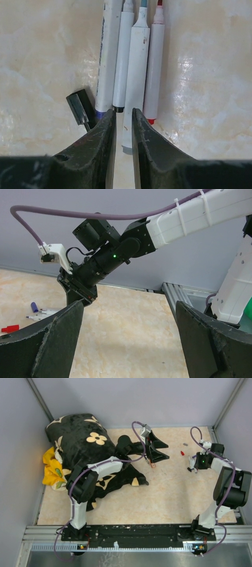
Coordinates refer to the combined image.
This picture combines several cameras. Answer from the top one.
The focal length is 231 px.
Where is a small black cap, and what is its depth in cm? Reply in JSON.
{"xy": [79, 107], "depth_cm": 16.9}
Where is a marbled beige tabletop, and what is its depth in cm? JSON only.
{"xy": [251, 85], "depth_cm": 16.4}
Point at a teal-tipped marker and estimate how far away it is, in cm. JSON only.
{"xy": [136, 85], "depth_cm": 16.6}
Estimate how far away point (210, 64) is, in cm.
16.4
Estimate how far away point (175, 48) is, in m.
0.164
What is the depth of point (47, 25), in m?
0.170
